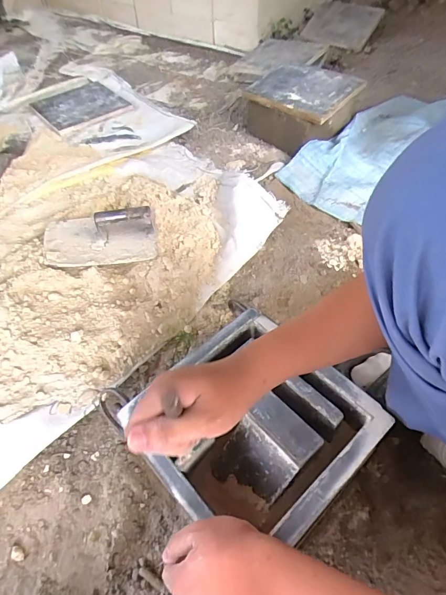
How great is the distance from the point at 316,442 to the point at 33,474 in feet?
1.32

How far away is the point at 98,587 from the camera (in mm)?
466

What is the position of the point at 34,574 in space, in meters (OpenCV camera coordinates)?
(-0.239, 0.350, 0.480)

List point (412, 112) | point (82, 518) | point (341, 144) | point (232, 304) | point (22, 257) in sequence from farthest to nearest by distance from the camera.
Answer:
point (412, 112) > point (341, 144) > point (22, 257) > point (232, 304) > point (82, 518)

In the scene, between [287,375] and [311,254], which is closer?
[287,375]

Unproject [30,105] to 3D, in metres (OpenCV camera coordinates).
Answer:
(-0.578, -0.578, 1.140)

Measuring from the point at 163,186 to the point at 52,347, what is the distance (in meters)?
0.47

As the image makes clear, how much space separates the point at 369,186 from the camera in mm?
916

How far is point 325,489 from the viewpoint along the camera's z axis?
0.41 m

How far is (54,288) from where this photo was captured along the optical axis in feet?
2.35

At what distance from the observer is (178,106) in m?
1.18

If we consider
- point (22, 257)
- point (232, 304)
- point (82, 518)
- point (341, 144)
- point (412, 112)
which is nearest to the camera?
point (82, 518)

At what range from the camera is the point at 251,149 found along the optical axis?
1026 mm

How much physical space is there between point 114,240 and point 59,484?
1.435ft

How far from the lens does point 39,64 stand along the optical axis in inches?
48.95

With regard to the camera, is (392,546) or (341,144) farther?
(341,144)

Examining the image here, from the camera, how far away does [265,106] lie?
0.96 m

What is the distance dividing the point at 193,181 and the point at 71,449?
25.44 inches

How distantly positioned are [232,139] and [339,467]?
0.91 metres

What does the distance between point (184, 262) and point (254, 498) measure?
0.44 m

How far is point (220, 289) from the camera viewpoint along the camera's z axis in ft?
2.41

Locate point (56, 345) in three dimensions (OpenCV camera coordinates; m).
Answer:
(-0.278, 0.080, 0.635)

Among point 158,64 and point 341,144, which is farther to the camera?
point 158,64
